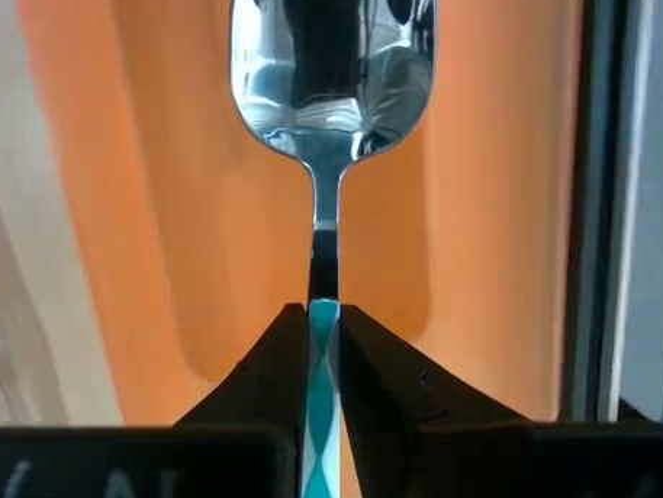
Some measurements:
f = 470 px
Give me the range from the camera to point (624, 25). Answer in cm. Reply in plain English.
Point (624, 25) sits 18.1cm from the camera.
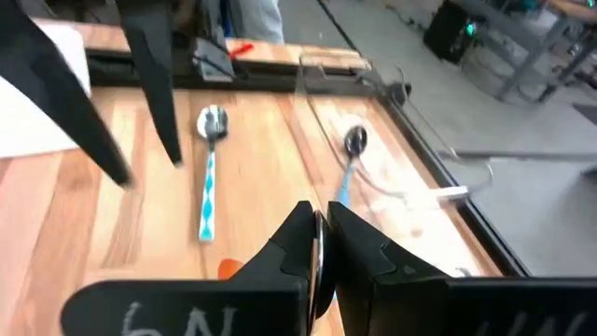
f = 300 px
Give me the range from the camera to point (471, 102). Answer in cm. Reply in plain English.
Point (471, 102) sits 265.0cm from the camera.
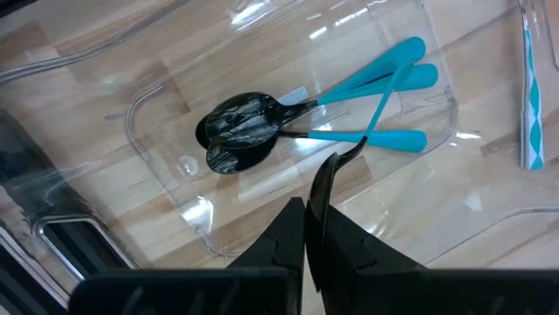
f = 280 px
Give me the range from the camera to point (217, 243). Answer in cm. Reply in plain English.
Point (217, 243) sits 22.6cm from the camera.
